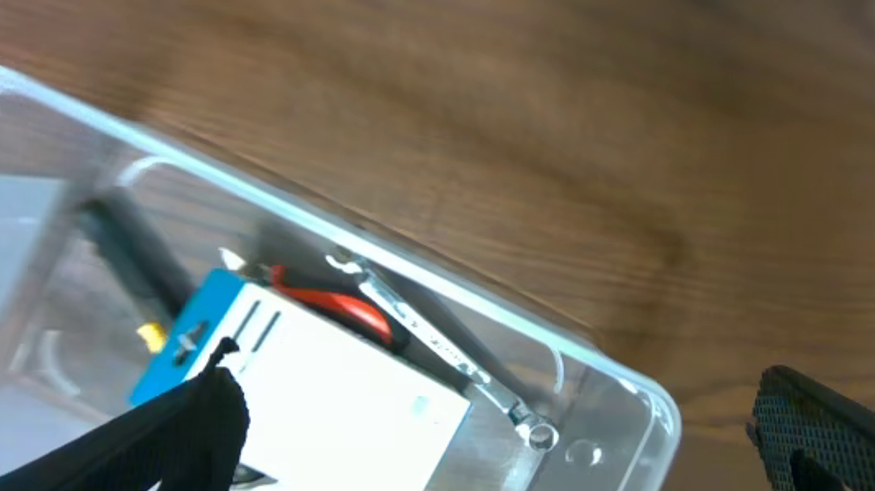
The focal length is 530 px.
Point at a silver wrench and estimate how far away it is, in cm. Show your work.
Pixel: (534, 426)
Opposite edges: (339, 249), (552, 446)
Apparent size = sqrt((552 - 339)**2 + (446 - 249)**2) = 290 px
True size ~ 16.9 cm
Depth = focal length * true size / apparent size = 530 * 16.9 / 290 = 30.9 cm
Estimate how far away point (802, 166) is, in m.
0.314
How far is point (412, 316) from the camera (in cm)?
29.4
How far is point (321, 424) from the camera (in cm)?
26.8
